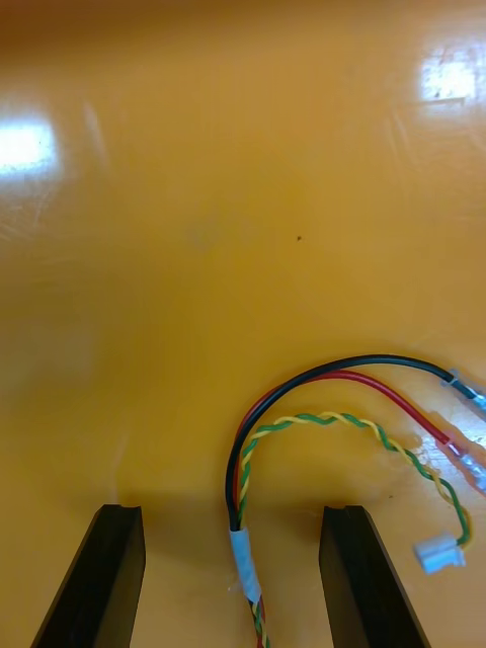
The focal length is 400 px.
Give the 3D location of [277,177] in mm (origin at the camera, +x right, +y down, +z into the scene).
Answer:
(9, -29, 78)

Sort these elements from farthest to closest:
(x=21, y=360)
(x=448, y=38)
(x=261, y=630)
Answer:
(x=261, y=630) > (x=21, y=360) > (x=448, y=38)

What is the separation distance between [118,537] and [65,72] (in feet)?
0.32

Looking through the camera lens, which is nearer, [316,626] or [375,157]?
[375,157]

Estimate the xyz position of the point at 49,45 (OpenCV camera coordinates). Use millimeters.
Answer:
(-34, -51, 72)

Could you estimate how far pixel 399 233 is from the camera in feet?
0.27

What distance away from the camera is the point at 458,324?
3.41 inches

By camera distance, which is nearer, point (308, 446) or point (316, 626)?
point (308, 446)

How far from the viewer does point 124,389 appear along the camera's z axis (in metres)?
0.10

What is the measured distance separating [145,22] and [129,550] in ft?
0.35

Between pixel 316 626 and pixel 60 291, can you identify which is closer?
pixel 60 291

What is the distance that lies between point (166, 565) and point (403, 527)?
0.222 feet

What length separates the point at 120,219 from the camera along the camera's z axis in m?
0.08

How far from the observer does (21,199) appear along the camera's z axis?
3.22 inches

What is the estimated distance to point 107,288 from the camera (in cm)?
8.7

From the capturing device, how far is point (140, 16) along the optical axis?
0.230 feet

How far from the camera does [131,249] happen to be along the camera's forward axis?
84 mm

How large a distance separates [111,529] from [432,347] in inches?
3.33

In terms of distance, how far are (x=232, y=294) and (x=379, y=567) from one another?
0.07 m

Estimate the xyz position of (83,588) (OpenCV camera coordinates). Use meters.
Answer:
(-0.030, 0.053, 0.078)

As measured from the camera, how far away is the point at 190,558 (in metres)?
0.11

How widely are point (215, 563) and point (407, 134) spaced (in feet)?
0.39

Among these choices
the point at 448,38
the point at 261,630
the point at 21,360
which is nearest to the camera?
the point at 448,38
